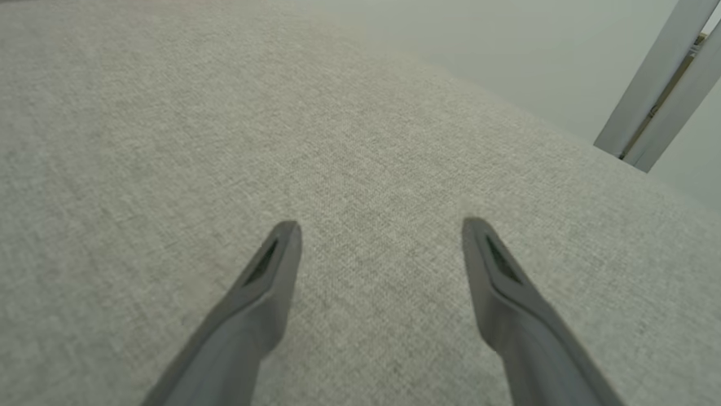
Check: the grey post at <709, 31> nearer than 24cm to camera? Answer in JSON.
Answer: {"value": false}
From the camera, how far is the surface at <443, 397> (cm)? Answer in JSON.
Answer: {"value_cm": 9.9}
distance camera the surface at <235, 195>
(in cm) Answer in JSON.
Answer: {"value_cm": 14.1}
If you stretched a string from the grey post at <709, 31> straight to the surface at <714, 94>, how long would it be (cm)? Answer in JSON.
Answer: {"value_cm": 6.9}
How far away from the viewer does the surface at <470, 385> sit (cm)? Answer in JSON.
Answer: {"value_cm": 10.3}
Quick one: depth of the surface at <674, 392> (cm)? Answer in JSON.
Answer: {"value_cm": 11.2}
